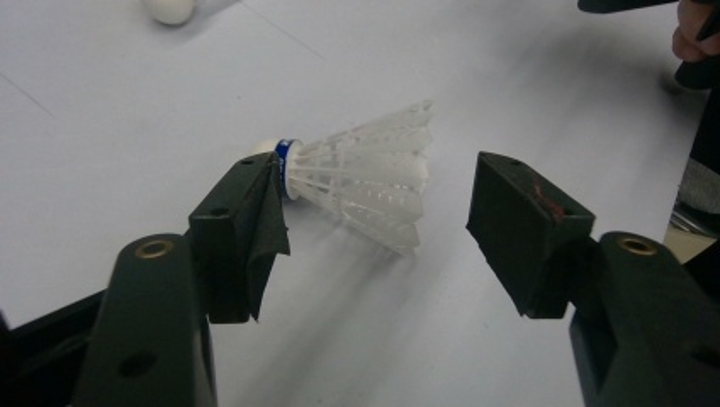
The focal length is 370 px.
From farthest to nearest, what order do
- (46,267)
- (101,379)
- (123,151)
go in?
1. (123,151)
2. (46,267)
3. (101,379)

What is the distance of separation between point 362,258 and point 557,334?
0.094 metres

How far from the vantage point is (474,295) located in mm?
165

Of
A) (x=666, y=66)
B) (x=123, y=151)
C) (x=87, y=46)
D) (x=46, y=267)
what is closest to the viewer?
(x=46, y=267)

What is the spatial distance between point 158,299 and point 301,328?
9.2 cm

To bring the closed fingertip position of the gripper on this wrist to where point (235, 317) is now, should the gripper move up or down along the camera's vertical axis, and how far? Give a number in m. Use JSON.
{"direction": "down", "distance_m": 0.029}

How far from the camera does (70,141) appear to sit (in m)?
0.163

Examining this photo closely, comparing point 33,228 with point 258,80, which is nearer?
point 33,228

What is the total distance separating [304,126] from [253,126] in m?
0.025

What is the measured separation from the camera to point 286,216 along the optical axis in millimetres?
166

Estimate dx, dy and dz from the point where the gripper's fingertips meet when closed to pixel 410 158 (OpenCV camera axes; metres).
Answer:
(0.012, -0.011, 0.019)

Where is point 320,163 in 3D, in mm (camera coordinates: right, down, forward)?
(-16, -16, 143)

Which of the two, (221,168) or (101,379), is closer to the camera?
(101,379)

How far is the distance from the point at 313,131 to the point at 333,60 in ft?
0.177

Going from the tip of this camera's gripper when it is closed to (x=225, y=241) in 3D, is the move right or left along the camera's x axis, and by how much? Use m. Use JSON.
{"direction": "left", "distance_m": 0.032}

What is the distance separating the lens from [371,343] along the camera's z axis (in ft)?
0.485

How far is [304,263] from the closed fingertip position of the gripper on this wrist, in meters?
0.065

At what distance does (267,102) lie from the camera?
19.3 cm

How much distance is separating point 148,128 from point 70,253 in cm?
6.5

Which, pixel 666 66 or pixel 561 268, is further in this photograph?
pixel 666 66

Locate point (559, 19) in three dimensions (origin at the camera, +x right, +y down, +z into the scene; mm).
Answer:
(151, -140, 277)

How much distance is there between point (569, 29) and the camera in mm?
272

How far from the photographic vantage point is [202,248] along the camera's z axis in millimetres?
75

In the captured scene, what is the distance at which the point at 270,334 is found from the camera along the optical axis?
14.3cm

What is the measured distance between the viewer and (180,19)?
19.8 centimetres

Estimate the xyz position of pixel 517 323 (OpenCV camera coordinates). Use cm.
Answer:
(7.0, 5.3, 16.3)

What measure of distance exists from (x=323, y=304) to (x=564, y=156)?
16.3 centimetres
